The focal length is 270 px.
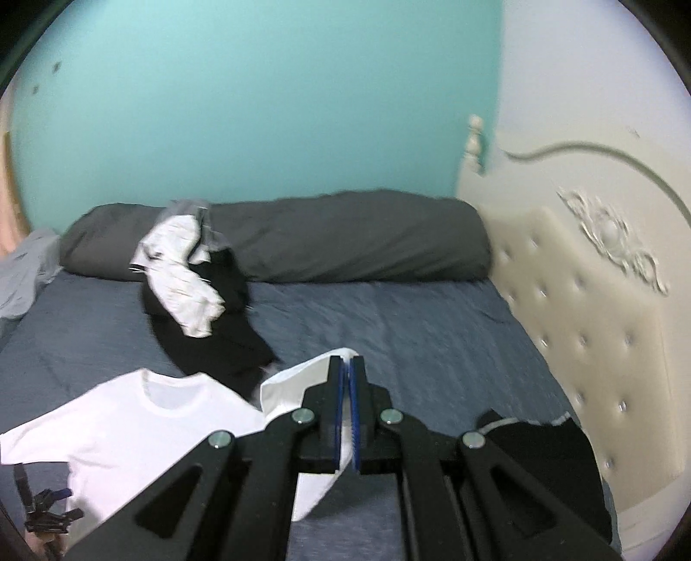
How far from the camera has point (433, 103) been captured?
754 mm

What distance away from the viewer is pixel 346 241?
744 mm

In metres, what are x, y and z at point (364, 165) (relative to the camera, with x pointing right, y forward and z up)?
(0.068, 0.898, 0.483)

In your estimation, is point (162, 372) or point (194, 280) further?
point (194, 280)

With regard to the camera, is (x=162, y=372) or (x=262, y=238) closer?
(x=162, y=372)

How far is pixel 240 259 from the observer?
2.434 feet

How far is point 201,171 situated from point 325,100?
1.767 feet

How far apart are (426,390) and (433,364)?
0.239 ft

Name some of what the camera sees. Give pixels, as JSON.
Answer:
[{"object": "folded black garment", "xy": [544, 452]}, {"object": "cream tufted headboard", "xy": [582, 311]}]

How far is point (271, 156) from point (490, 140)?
2.632ft

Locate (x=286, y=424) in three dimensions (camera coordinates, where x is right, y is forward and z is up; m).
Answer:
(-0.019, 0.075, -0.040)

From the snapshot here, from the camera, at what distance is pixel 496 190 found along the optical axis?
0.71 m

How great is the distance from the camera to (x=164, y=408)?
0.41 m

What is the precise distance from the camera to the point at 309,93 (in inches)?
28.70

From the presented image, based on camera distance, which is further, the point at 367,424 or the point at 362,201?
the point at 362,201

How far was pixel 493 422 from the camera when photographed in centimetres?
40.7

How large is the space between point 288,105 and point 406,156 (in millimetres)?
471

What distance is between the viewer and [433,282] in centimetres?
77.8
